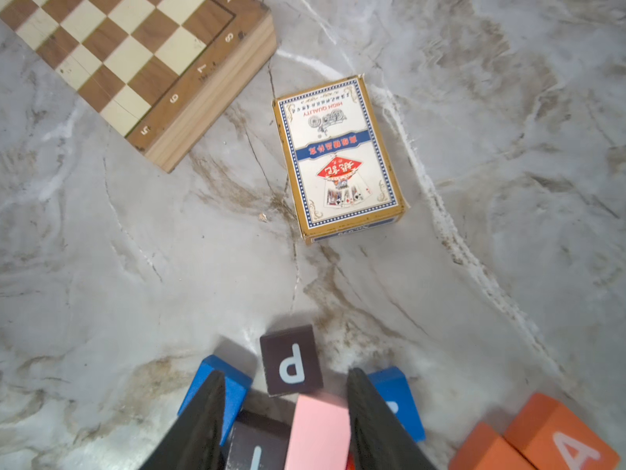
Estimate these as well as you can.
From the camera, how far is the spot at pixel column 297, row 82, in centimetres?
19.1 centimetres
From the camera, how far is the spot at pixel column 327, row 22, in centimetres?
20.1 centimetres
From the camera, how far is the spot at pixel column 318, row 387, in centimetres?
13.8 centimetres
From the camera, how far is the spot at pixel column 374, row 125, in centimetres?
16.3 centimetres
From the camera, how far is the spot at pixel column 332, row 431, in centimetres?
13.4 centimetres
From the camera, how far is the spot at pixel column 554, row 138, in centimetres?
18.0 centimetres
